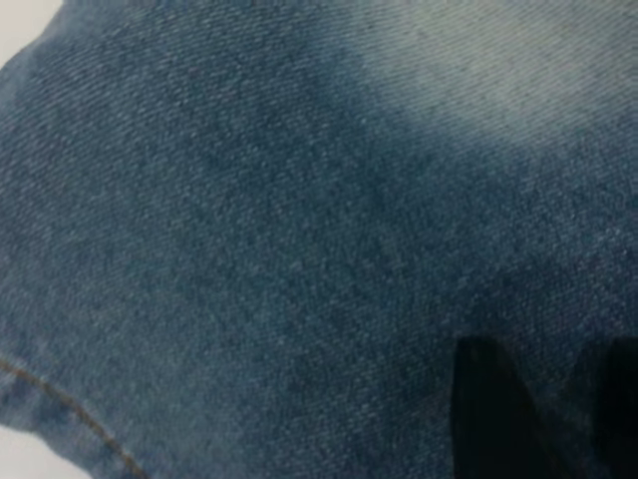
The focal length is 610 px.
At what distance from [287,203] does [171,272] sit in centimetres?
2.8

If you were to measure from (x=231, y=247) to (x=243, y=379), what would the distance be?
0.088ft

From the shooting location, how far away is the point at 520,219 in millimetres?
119

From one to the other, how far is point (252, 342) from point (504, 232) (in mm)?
54

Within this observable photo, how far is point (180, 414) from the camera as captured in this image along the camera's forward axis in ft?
0.41

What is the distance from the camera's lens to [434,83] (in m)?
0.13

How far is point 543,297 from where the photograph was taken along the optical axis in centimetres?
11.8

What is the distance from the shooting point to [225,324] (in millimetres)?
124

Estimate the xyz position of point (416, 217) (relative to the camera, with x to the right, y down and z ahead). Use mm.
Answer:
(18, -6, 122)

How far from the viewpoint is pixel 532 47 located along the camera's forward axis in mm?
124

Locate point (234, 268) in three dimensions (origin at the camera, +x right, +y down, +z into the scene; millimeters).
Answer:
(-19, 4, 125)

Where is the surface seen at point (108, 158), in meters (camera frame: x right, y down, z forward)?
(-0.046, -0.019, 0.131)

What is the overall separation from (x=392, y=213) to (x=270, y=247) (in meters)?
0.03

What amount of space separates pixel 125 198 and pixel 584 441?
0.10 metres

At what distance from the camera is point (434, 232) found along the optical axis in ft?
0.40

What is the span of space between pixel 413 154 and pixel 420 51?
0.071 ft

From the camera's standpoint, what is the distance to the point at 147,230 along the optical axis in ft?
0.42

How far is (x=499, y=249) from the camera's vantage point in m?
0.12
